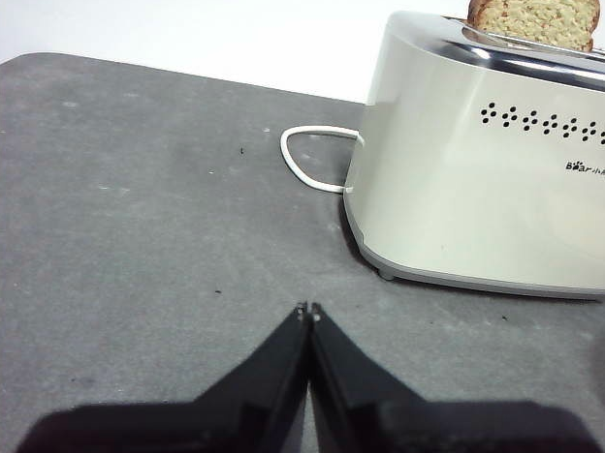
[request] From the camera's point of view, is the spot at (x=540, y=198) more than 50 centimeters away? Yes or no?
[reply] no
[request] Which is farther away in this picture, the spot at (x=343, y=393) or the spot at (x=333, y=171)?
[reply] the spot at (x=333, y=171)
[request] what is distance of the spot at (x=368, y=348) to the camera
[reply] roughly 28.7 centimeters
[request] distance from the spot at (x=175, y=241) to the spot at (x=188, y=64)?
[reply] roughly 48.6 centimeters
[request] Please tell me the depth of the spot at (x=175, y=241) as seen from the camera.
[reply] roughly 34.7 centimeters
